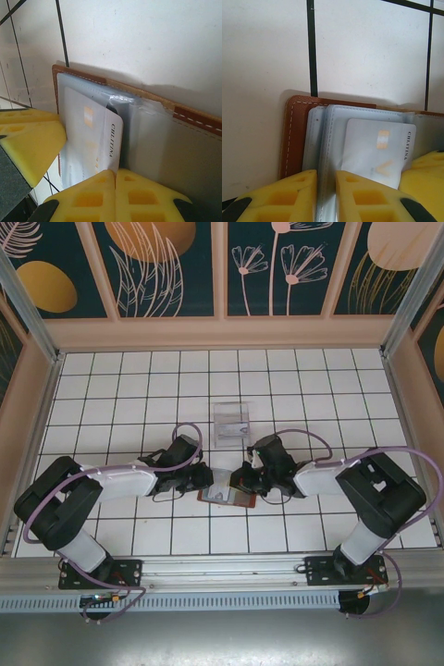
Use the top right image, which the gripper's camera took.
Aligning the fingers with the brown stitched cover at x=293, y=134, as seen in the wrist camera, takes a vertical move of 2.5 centimeters up.
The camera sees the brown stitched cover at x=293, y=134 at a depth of 8.5 centimeters.
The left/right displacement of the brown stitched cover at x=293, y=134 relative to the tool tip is 1.5 centimeters to the left.
